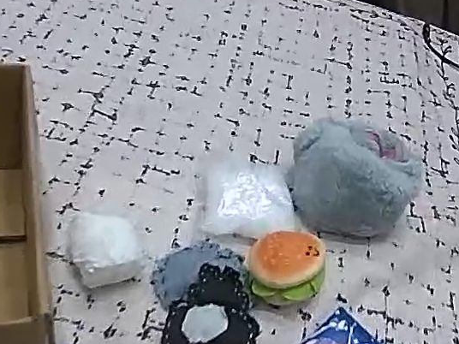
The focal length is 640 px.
Input: Is it false or true that the black dashed grid lies on the side of the grey-blue furry pouch opposite the right?
Output: true
Input: In a horizontally flipped copy of this photo, is the grey-blue furry pouch to the right or left of the black dashed grid?
Output: left
Input: To make the orange-and-green burger plush as far from the camera as the black dashed grid, which way would the orange-and-green burger plush need to move, toward the camera or away from the camera?
Output: away from the camera
Input: Assuming they are the same real size, which would fill less of this camera's frame, the grey-blue furry pouch or the black dashed grid?
Output: the black dashed grid
Input: If you spun the picture half a turn, which of the black dashed grid or the orange-and-green burger plush would sit higher in the frame?
Output: the orange-and-green burger plush
